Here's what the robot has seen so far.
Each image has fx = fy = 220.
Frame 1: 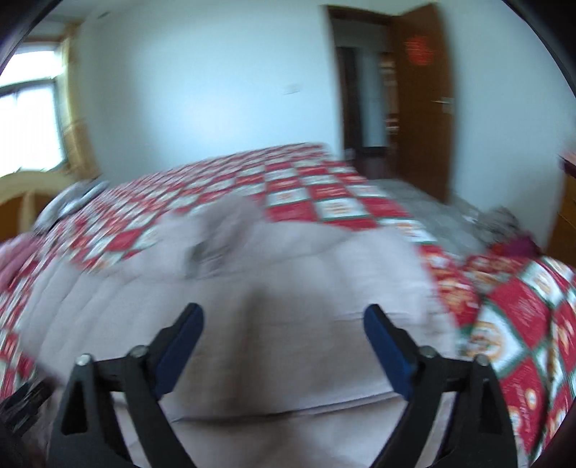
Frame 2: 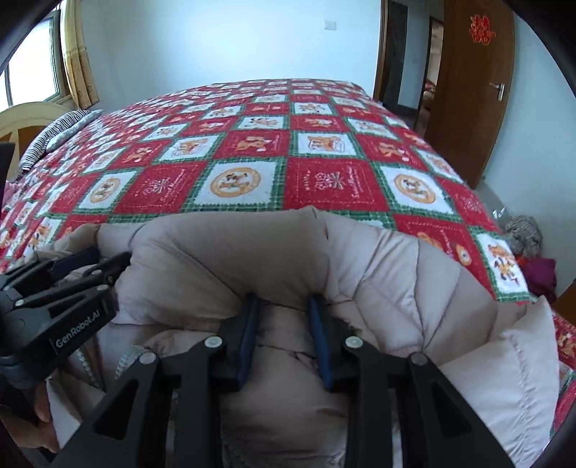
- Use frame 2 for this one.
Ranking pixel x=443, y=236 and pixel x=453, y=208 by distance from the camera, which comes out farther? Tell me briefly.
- Comparing pixel x=453, y=208 and pixel x=443, y=236, the more distant object is pixel x=453, y=208.
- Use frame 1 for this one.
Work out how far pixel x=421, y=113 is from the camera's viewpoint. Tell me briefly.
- Pixel x=421, y=113 is at a depth of 154.0 cm.
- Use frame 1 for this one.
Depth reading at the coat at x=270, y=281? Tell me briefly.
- Looking through the camera, the coat at x=270, y=281 is about 22.4 cm away.
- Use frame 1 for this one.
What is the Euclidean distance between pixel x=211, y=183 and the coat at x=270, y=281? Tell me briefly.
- The distance separating pixel x=211, y=183 and the coat at x=270, y=281 is roughly 56.6 cm.
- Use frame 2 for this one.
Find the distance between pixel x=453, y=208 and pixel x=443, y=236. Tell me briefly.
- The distance of pixel x=453, y=208 from pixel x=443, y=236 is about 5.8 cm.
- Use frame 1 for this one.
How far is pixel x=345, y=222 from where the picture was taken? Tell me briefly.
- Relative to the camera, pixel x=345, y=222 sits at a depth of 35.3 cm.
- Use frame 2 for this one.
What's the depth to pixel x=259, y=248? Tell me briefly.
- Pixel x=259, y=248 sits 11.4 cm from the camera.
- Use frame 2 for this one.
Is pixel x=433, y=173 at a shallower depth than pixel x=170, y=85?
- Yes.
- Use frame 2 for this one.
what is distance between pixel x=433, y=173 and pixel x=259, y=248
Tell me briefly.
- The segment joining pixel x=433, y=173 and pixel x=259, y=248 has a length of 25.3 cm.
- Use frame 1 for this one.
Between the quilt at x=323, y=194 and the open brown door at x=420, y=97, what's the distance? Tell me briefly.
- The quilt at x=323, y=194 and the open brown door at x=420, y=97 are 205.4 cm apart.
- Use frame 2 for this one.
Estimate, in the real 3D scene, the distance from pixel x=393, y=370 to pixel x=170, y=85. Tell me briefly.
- Between pixel x=393, y=370 and pixel x=170, y=85, the distance is 216.6 cm.
